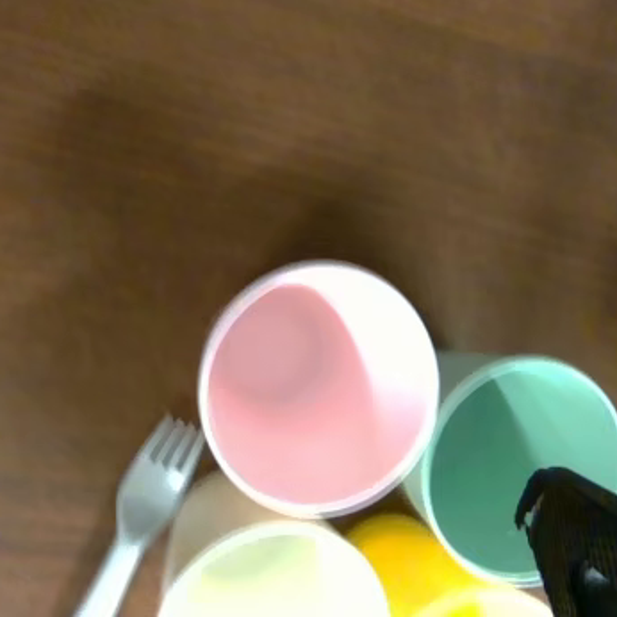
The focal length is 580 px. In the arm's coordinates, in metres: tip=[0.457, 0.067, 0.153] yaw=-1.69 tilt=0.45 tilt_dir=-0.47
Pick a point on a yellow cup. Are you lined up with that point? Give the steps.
Yellow cup: pixel (423, 578)
Where the gripper would land: (198, 360)
Gap right in the image: about 0.077 m
Gap up in the image: about -0.070 m
Image right, in the arm's axes = (cos(yaw), sin(yaw)) = (cos(-1.69), sin(-1.69)) = (-0.119, -0.993)
Image up, in the arm's axes = (-sin(yaw), cos(yaw)) = (0.993, -0.119)
Move = gap right * image right + gap up * image up = 0.077 * (-0.119, -0.993) + (-0.070) * (0.993, -0.119) = (-0.079, -0.068) m
New position = tip + move = (0.457, 0.067) + (-0.079, -0.068) = (0.378, -0.001) m
Length of the move = sqrt((-0.079)^2 + (-0.068)^2) = 0.104 m
Lined up (within 0.02 m)? 0.104 >= 0.02, so no
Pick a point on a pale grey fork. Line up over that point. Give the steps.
Pale grey fork: pixel (157, 477)
Where the gripper would land: (198, 360)
Gap right in the image: about -0.017 m
Gap up in the image: about -0.050 m
Image right, in the arm's axes = (cos(yaw), sin(yaw)) = (cos(-1.69), sin(-1.69)) = (-0.119, -0.993)
Image up, in the arm's axes = (-sin(yaw), cos(yaw)) = (0.993, -0.119)
Move = gap right * image right + gap up * image up = -0.017 * (-0.119, -0.993) + (-0.050) * (0.993, -0.119) = (-0.048, 0.023) m
New position = tip + move = (0.457, 0.067) + (-0.048, 0.023) = (0.409, 0.090) m
Length of the move = sqrt((-0.048)^2 + 0.023^2) = 0.053 m
Lined up to begin with (within 0.02 m)? 0.053 >= 0.02, so no
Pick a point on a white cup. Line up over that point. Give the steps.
White cup: pixel (271, 580)
Where the gripper would land: (198, 360)
Gap right in the image: about 0.030 m
Gap up in the image: about -0.093 m
Image right, in the arm's axes = (cos(yaw), sin(yaw)) = (cos(-1.69), sin(-1.69)) = (-0.119, -0.993)
Image up, in the arm's axes = (-sin(yaw), cos(yaw)) = (0.993, -0.119)
Move = gap right * image right + gap up * image up = 0.030 * (-0.119, -0.993) + (-0.093) * (0.993, -0.119) = (-0.096, -0.019) m
New position = tip + move = (0.457, 0.067) + (-0.096, -0.019) = (0.361, 0.048) m
Length of the move = sqrt((-0.096)^2 + (-0.019)^2) = 0.098 m
Lined up to begin with (within 0.02 m)? 0.098 >= 0.02, so no
